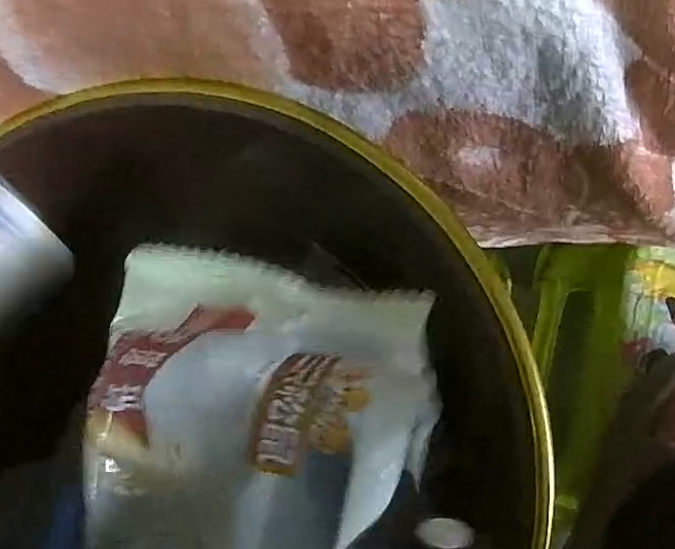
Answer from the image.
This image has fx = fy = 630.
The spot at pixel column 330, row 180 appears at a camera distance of 17 centimetres.
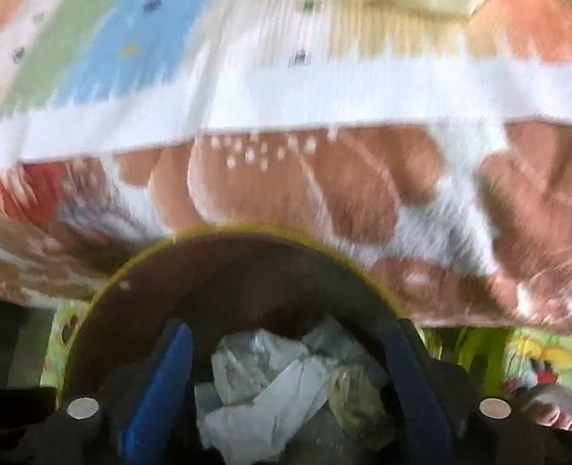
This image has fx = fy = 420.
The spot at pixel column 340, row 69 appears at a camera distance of 22 centimetres.
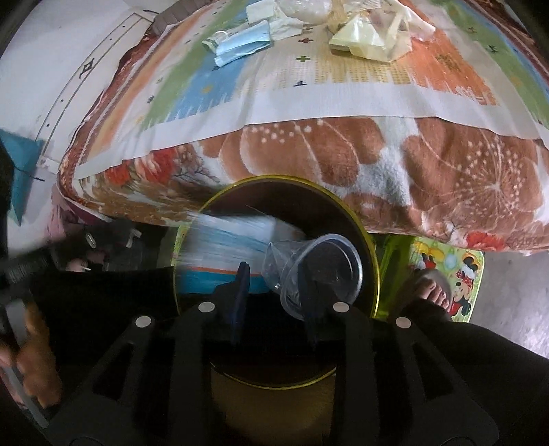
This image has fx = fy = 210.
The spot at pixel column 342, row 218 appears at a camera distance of 20 centimetres.
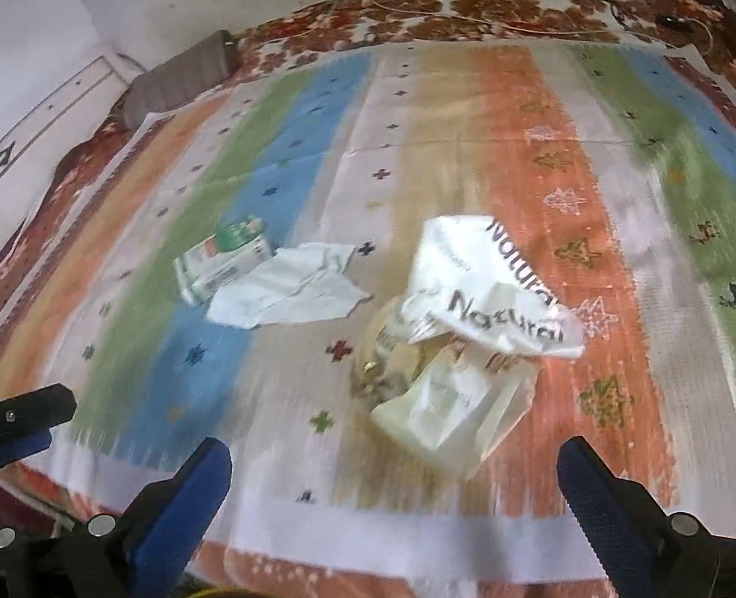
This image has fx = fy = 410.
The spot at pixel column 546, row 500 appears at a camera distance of 20 centimetres.
